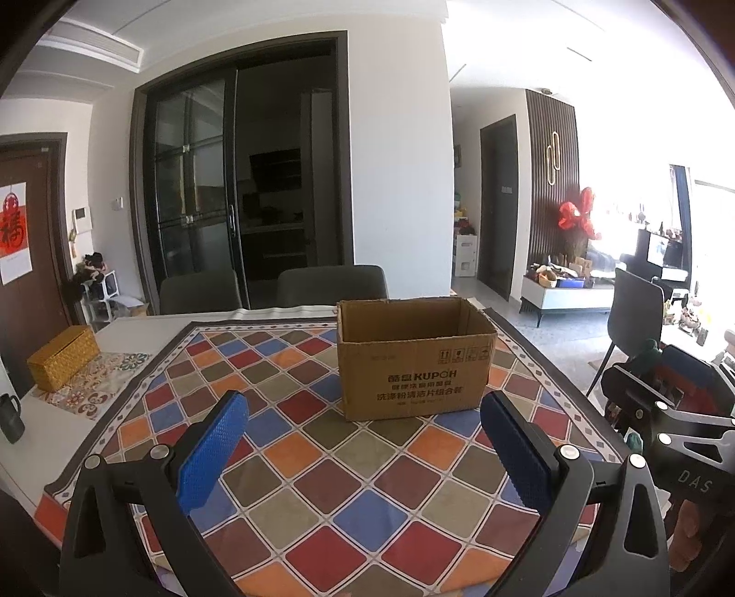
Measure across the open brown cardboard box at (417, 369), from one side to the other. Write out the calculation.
True size ≈ 20.4 cm
Edges: (415, 298), (419, 417)
Size in pixels = √((419 - 415)² + (417 - 298)²) = 119 px
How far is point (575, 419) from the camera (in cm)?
36.5
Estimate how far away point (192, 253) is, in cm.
164.4
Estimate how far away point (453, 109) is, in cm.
289.7
